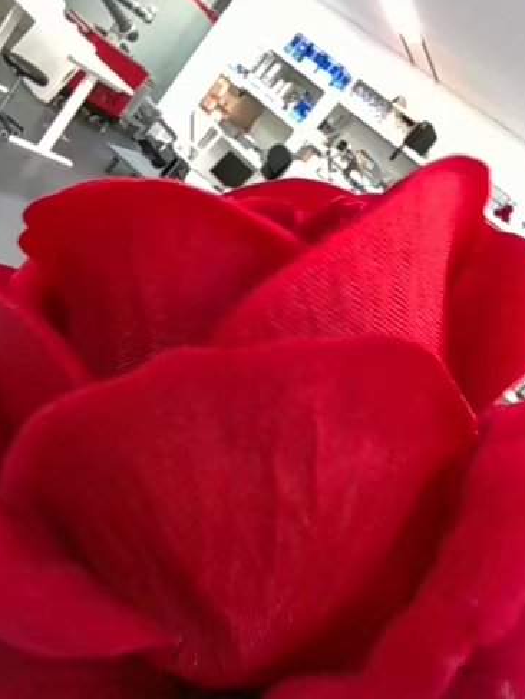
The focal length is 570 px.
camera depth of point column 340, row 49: 525.9 cm
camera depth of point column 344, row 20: 525.3 cm
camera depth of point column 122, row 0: 477.9 cm
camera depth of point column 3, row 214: 311.6 cm
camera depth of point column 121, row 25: 490.1 cm
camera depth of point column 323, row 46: 528.7 cm
